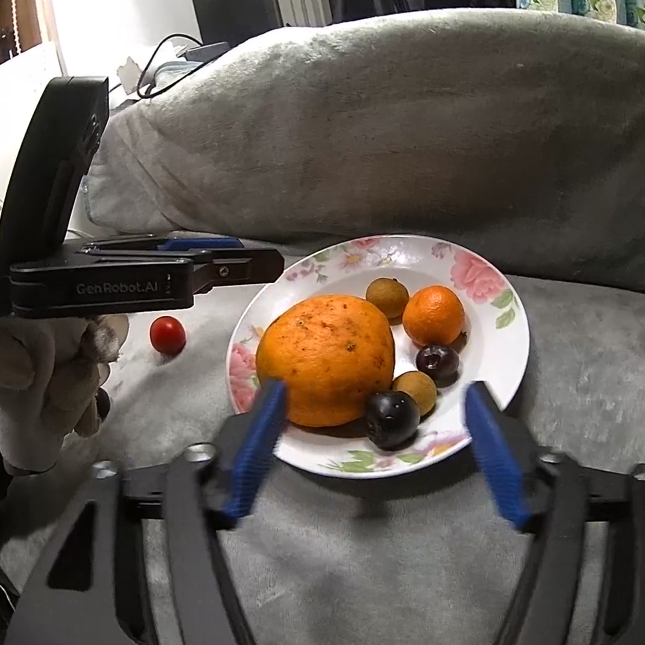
The dark fruit at (393, 415) is roughly 2.3 cm across.
The floral plate is at a depth of 17.9 cm.
Going straight from the red tomato at (166, 331) to the dark fruit at (393, 415) covers 19.9 cm.
Of the dark fruit at (393, 415) and the red tomato, the one sitting further away is the red tomato.
